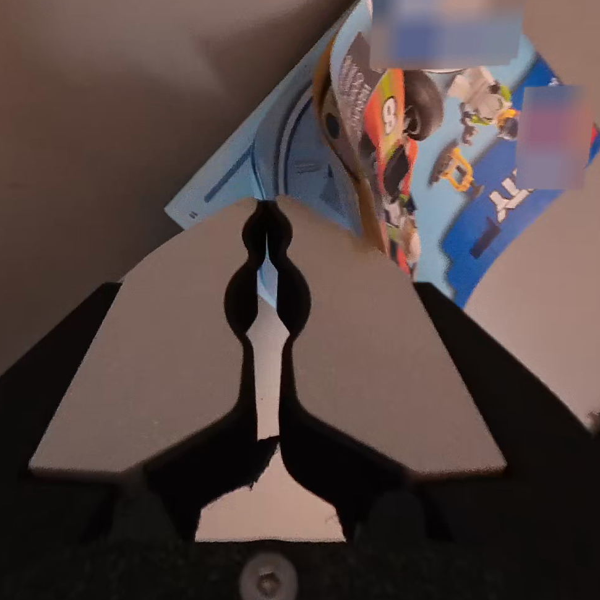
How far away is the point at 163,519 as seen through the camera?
6.1 centimetres

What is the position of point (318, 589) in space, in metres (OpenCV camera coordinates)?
(0.001, 0.028, 0.054)

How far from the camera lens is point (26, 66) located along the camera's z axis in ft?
0.500

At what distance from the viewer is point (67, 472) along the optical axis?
6.5 centimetres

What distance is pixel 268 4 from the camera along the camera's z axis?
16.1cm

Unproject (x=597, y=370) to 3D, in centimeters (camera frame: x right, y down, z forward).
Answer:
(12.9, 2.7, 23.5)

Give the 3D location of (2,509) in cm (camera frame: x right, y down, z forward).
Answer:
(-3.6, 2.4, 6.1)

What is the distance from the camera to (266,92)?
170 millimetres

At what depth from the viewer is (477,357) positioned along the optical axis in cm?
8.4

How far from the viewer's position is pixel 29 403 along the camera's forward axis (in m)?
0.072

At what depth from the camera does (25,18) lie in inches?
5.82

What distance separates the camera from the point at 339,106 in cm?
13.5
